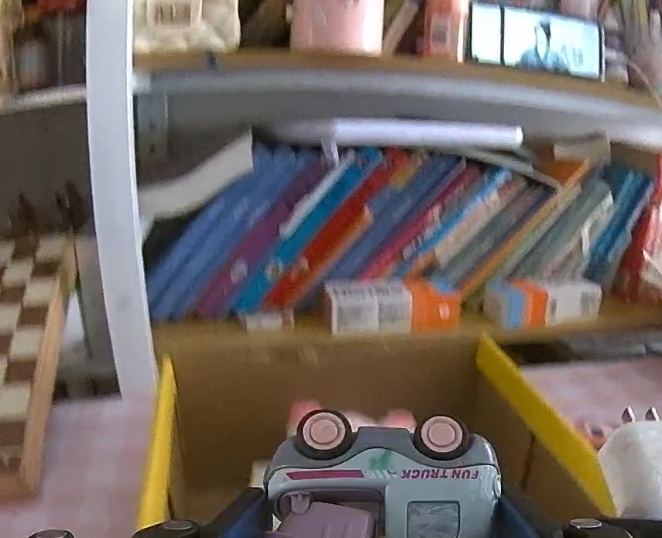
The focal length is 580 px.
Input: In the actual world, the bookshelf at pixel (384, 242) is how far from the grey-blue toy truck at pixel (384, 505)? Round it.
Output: 54 cm
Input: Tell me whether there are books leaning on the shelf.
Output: Yes, a row of them.
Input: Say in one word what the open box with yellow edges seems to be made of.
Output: Cardboard
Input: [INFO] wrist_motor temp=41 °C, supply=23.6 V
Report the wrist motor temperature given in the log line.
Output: The wrist motor temperature is 41 °C.
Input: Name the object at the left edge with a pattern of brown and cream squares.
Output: A chessboard
